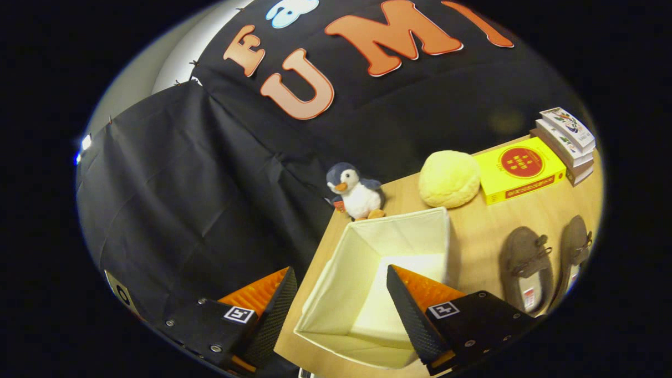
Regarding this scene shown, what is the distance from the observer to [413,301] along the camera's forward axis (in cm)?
7.9

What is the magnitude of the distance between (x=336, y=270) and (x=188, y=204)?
69.4 centimetres

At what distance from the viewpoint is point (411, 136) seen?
1.918 feet

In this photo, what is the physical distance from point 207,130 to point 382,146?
2.802 feet

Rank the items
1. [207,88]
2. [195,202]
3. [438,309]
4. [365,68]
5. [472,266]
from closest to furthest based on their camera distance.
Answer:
[438,309], [472,266], [365,68], [195,202], [207,88]

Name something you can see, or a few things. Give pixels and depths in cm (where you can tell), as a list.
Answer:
- yellow box [520,169]
- outer shoe [575,246]
- cream fabric storage box [362,249]: 34.9 cm
- small plush penguin [355,191]: 52.7 cm
- round yellow plush [448,179]: 33.9 cm

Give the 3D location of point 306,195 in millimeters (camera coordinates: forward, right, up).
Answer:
(964, -156, -42)

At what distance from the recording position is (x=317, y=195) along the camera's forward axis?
1005mm

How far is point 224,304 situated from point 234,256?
2.510 feet

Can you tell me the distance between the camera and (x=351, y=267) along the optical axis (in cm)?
31.0

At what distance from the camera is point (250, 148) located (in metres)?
0.839

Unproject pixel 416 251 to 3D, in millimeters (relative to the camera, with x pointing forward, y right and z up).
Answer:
(327, 166, -148)

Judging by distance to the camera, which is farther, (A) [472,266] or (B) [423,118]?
(B) [423,118]

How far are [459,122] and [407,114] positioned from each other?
0.186 m

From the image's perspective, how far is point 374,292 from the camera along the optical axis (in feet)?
1.078

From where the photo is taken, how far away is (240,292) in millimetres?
88

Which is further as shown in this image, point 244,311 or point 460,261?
point 460,261

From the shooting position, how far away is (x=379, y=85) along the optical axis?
487 millimetres
